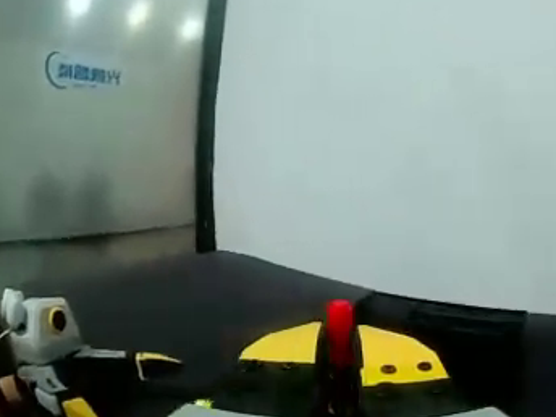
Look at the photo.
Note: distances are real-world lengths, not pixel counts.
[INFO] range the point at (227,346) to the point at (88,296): 358 mm
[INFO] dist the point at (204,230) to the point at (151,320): 570 mm
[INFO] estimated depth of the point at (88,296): 640 mm
